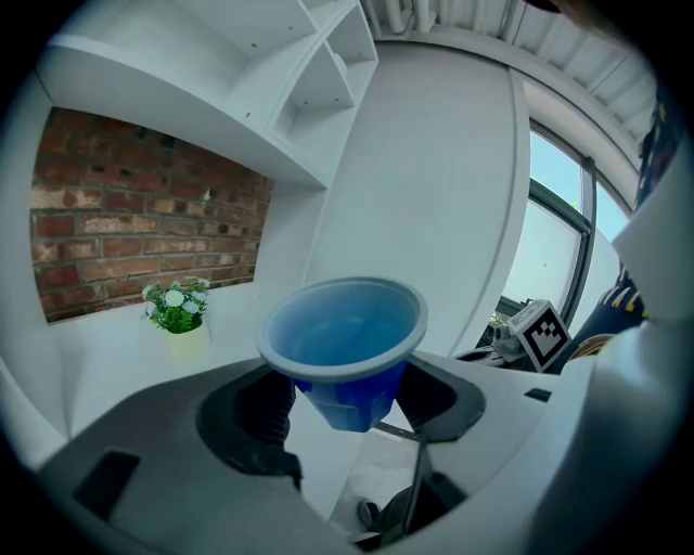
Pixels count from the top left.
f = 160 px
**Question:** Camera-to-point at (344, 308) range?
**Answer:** 8.7 centimeters

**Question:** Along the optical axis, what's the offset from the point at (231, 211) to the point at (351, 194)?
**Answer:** 28.5 centimeters

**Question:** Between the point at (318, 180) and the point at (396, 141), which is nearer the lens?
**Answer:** The point at (318, 180)

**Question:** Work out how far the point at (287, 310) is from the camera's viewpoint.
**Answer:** 7.6 centimeters

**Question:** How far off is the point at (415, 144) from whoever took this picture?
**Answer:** 66.8 centimeters

